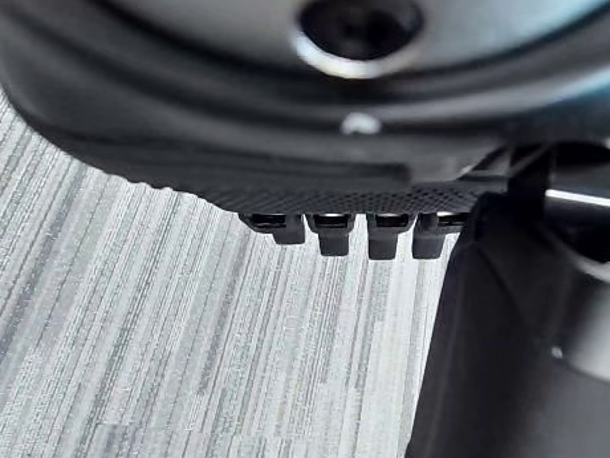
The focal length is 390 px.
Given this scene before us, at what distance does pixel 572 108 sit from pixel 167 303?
61.5 centimetres

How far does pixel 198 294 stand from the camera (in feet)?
2.059

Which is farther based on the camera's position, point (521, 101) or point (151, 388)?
point (151, 388)

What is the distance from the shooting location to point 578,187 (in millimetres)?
48

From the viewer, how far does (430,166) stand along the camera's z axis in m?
0.057

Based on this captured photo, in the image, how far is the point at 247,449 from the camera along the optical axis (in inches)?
25.01

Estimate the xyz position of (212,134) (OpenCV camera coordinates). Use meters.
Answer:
(-0.012, -0.012, 0.058)

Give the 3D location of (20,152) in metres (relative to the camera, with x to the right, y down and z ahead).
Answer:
(-0.348, -0.092, 0.566)

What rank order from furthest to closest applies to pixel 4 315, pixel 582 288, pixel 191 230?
pixel 191 230 > pixel 4 315 > pixel 582 288

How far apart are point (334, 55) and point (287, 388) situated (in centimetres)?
70.1

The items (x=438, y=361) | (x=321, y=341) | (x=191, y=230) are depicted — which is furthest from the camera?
(x=321, y=341)

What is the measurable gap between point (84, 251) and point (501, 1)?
61.0cm

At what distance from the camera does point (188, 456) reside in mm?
600

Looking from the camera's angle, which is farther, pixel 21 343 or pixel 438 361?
pixel 21 343

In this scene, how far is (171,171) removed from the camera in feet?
0.223

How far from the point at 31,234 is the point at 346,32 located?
60.4 cm

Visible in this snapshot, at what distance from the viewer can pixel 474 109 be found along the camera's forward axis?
1.88 inches

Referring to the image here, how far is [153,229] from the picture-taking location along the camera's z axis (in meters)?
0.609

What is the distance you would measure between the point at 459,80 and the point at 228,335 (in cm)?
64.2

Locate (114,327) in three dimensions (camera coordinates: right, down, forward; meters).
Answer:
(-0.251, 0.134, 0.572)

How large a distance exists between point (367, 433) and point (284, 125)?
81.8 centimetres

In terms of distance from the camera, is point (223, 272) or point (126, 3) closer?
point (126, 3)

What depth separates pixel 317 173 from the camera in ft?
0.205
